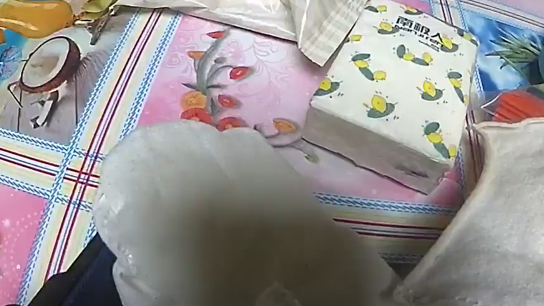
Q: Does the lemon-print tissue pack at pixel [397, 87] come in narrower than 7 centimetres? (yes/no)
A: yes
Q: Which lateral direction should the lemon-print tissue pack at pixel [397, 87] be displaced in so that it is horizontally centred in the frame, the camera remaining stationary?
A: left
